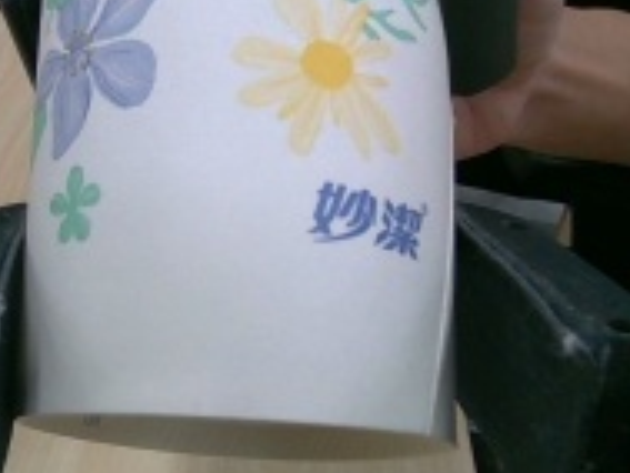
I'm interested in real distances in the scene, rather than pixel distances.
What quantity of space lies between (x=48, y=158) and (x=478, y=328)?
0.051 m

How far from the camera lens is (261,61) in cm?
6.7

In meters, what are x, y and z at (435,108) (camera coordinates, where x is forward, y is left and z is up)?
(0.080, -0.012, 0.014)

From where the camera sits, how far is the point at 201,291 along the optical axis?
0.216ft

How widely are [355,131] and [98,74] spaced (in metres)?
0.026

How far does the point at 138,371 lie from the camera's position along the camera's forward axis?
6.6 cm

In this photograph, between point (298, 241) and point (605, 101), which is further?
point (605, 101)

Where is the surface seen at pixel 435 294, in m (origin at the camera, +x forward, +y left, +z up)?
(0.077, -0.012, -0.006)

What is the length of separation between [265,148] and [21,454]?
200mm

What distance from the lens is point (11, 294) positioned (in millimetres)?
76

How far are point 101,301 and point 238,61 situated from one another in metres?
0.026

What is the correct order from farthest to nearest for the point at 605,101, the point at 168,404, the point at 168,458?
the point at 605,101, the point at 168,458, the point at 168,404

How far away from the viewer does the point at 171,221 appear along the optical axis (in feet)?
0.214

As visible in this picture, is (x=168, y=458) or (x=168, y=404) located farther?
(x=168, y=458)

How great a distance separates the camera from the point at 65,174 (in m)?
0.071

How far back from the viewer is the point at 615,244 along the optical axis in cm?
45.9

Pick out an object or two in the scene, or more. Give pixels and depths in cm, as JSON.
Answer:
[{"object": "cup", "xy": [235, 144], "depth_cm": 6.5}]

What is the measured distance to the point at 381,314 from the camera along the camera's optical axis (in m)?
0.071
